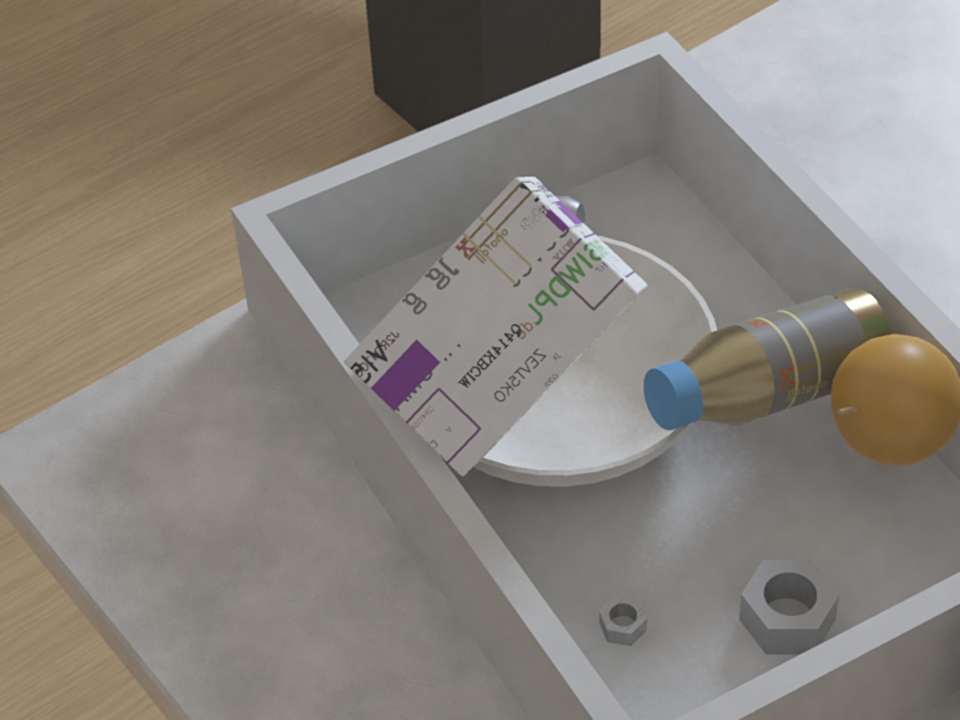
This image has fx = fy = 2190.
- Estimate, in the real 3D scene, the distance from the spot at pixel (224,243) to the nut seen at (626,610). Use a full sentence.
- The real-world distance between the spot at pixel (224,243) and the nut seen at (626,610) is approximately 55.0in.
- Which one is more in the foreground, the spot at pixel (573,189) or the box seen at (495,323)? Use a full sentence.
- For the spot at pixel (573,189) versus the box seen at (495,323), closer to the camera is the box seen at (495,323).
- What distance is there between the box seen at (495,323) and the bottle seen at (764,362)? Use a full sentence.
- The actual distance between the box seen at (495,323) and the bottle seen at (764,362) is close to 5.2in.
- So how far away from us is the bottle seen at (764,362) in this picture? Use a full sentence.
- The bottle seen at (764,362) has a depth from the camera of 39.9in.
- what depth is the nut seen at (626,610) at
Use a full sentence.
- The nut seen at (626,610) sits 39.9in from the camera.
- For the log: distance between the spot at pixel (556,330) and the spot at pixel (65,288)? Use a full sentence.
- The direct distance between the spot at pixel (556,330) and the spot at pixel (65,288) works out to 56.0in.
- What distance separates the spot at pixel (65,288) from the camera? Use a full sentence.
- The depth at the spot at pixel (65,288) is 91.0in.
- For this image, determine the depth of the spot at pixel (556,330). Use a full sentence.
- The estimated depth of the spot at pixel (556,330) from the camera is 38.2in.
